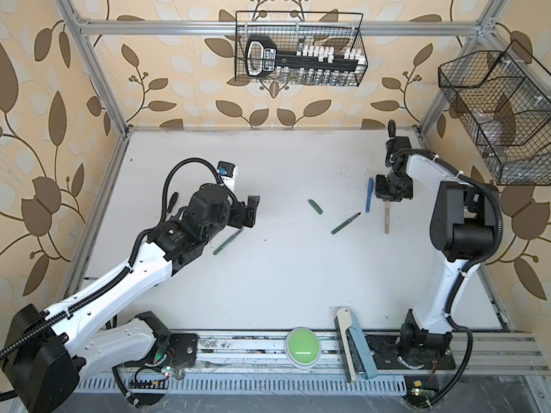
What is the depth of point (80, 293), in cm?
45.5
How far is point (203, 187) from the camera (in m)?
0.59
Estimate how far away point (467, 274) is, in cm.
56.1
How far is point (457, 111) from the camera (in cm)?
83.4
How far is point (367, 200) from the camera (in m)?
1.02
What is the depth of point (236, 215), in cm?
68.6
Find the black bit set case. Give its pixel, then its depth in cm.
(306, 64), 84.6 cm
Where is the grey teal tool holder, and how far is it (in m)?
(357, 358), 0.721 m
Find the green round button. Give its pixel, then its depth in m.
(302, 349), 0.733 m
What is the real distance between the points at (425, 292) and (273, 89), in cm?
76.5
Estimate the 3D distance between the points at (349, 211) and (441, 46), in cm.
59.7
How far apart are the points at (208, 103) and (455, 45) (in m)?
0.83
